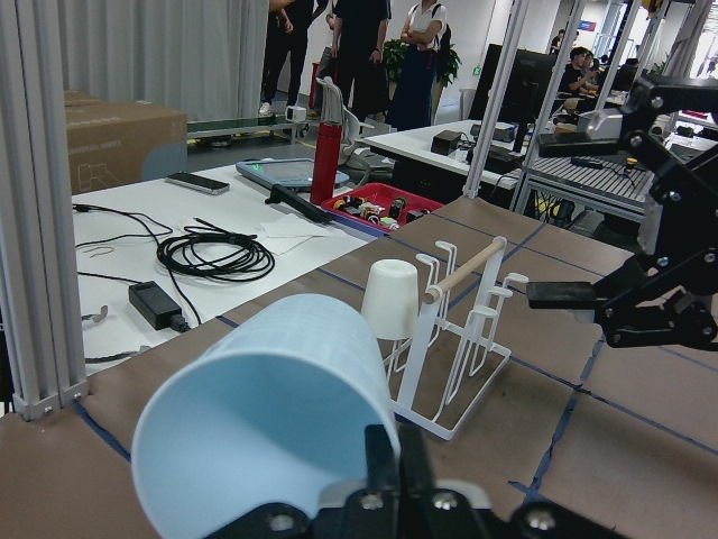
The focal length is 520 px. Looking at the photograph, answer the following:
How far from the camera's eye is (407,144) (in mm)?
2312

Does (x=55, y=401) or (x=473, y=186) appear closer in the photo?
(x=55, y=401)

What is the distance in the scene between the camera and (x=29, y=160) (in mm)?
431

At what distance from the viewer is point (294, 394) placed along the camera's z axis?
221mm

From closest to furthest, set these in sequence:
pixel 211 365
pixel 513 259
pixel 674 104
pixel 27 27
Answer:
pixel 211 365 < pixel 674 104 < pixel 27 27 < pixel 513 259

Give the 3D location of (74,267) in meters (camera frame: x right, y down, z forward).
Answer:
(-0.281, -0.004, 0.509)

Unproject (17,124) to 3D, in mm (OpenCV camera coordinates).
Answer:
(-274, -117, 412)

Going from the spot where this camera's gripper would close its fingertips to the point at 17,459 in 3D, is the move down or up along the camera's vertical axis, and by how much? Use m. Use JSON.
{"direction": "down", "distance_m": 0.122}

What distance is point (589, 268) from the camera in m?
1.177

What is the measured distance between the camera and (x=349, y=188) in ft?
5.135

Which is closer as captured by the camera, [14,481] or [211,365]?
[211,365]

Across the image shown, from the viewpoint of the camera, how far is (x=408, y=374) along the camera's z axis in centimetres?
61.6

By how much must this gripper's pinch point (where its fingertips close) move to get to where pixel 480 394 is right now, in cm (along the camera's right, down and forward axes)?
(14.8, 10.8, 54.2)

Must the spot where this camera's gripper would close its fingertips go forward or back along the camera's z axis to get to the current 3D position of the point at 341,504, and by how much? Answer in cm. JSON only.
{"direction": "back", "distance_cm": 3.9}

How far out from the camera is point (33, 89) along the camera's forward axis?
0.414m

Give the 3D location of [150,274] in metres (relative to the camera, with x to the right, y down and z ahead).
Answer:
(-0.397, 0.005, 0.980)

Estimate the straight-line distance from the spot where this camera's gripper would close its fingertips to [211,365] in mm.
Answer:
75

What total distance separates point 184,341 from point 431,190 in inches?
65.70

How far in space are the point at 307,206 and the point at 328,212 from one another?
0.057 metres

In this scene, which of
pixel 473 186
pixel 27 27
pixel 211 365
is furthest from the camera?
pixel 473 186

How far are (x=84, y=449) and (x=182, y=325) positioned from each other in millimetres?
325

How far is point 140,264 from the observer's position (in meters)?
1.007

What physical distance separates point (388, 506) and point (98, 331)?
80.9 centimetres

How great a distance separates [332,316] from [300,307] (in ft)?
0.044

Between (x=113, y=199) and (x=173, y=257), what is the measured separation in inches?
13.50

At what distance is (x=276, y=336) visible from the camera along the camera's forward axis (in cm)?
16.0

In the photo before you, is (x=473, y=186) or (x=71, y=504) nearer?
(x=71, y=504)
